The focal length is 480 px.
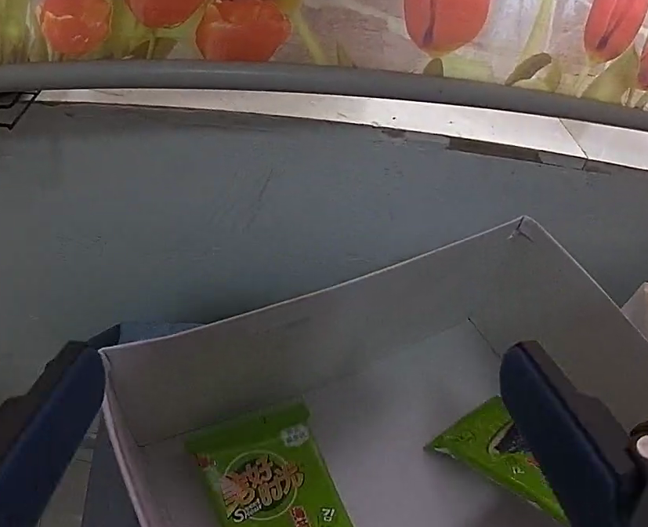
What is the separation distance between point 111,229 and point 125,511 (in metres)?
0.249

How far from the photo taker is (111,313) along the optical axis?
0.488 metres

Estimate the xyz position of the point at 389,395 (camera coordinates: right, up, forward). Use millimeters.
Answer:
(47, -96, 337)

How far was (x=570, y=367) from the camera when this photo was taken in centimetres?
30.9

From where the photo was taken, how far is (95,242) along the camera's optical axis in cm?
41.4

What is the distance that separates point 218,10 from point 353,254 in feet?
0.823

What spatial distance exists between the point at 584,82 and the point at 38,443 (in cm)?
39.4

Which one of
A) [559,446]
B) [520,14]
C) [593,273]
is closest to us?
[559,446]

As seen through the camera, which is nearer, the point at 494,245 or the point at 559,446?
the point at 559,446

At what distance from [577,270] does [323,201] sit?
0.208 metres

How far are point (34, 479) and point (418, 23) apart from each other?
11.75 inches

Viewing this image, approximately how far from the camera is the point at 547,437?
0.090 m

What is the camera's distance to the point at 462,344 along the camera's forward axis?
37.7 cm

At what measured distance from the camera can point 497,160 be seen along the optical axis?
0.375 m

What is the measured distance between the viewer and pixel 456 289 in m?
0.331

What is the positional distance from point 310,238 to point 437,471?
0.223m

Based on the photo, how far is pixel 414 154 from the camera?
36.7 cm

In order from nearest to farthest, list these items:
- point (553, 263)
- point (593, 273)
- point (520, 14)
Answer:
point (520, 14)
point (553, 263)
point (593, 273)

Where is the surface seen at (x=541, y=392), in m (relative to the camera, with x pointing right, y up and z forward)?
(0.047, -0.029, 0.094)

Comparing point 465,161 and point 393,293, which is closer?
point 393,293

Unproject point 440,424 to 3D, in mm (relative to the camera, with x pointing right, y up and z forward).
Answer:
(84, -117, 327)

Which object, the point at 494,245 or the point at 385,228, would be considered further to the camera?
the point at 385,228

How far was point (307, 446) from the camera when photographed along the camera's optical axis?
287 millimetres
